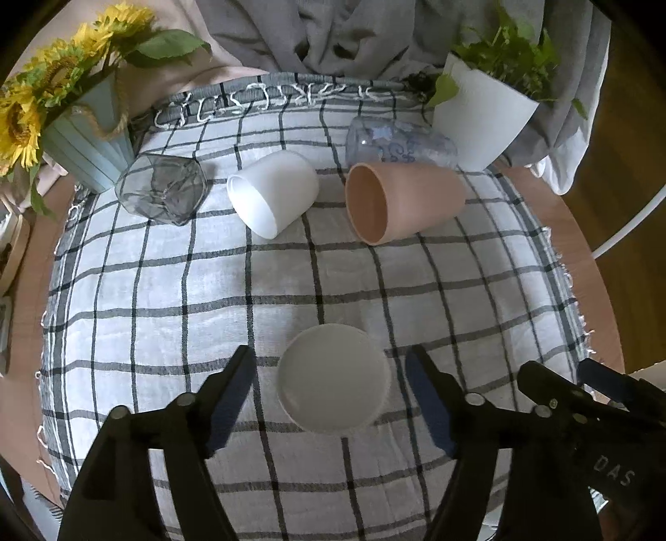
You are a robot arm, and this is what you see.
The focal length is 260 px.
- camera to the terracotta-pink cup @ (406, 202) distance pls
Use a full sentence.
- The camera sees the terracotta-pink cup @ (406, 202) at a depth of 18.9 centimetres.
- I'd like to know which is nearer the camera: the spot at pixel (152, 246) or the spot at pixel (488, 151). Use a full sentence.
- Of the spot at pixel (152, 246) and the spot at pixel (488, 151), the shallower in depth is the spot at pixel (152, 246).
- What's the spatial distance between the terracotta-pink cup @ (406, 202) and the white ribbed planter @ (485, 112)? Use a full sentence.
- The Euclidean distance from the terracotta-pink cup @ (406, 202) to the white ribbed planter @ (485, 112) measures 19.7 centimetres.
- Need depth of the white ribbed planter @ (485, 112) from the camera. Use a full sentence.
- The distance from the camera to the white ribbed planter @ (485, 112) comes out to 21.7 centimetres.
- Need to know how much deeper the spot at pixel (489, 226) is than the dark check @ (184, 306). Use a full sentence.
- Behind the dark check @ (184, 306), at a greater camera distance, sits the spot at pixel (489, 226), by 6.8 centimetres.
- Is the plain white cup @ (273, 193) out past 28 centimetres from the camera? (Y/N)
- N.
